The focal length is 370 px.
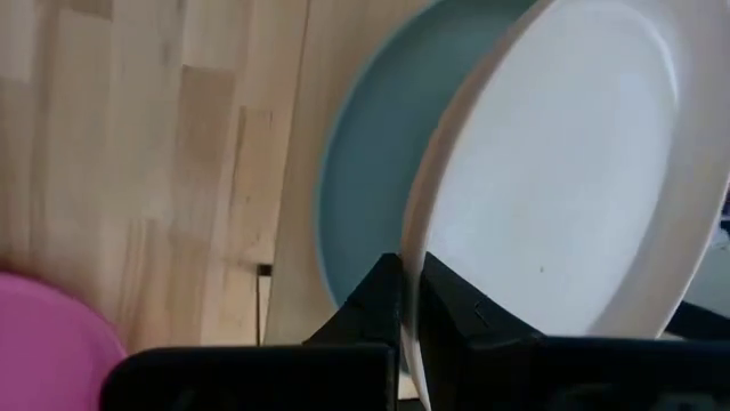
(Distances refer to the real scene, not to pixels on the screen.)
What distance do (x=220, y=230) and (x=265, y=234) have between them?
0.04m

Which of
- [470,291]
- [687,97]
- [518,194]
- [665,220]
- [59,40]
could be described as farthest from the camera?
[59,40]

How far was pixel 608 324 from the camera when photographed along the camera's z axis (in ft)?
0.60

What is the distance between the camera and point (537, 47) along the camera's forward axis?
0.11m

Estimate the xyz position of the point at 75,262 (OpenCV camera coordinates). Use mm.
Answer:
(-225, 42, 277)

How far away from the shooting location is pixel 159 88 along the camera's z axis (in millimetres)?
270

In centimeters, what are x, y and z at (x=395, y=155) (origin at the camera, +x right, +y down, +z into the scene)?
(1.0, -2.2, 16.4)

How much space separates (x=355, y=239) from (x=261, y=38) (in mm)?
200

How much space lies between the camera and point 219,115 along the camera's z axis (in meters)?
0.29

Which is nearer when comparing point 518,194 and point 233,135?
point 518,194

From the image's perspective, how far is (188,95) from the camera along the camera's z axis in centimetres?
27.7

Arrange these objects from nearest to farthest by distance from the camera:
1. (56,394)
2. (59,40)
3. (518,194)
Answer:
(518,194)
(59,40)
(56,394)

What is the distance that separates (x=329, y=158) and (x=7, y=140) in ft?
0.80

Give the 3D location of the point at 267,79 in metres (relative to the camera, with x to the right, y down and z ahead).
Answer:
(-0.082, -0.101, 0.292)

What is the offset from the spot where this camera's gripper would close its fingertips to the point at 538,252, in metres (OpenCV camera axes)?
(0.057, 0.000, 0.040)

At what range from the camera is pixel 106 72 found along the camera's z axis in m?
0.26

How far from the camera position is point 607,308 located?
0.18 m

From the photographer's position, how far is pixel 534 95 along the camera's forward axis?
120 mm

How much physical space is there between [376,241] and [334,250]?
22mm

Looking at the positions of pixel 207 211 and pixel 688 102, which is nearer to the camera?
pixel 688 102

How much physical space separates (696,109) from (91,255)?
386mm

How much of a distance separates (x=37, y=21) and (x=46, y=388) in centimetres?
27.0

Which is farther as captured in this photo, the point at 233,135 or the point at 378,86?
the point at 233,135

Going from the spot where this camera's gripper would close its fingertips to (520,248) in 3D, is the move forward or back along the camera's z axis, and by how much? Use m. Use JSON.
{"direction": "forward", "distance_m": 0.033}

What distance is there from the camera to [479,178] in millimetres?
118

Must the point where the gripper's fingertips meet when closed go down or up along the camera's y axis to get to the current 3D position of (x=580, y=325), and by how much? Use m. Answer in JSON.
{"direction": "down", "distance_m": 0.039}

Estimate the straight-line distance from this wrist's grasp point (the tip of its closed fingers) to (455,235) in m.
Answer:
0.02
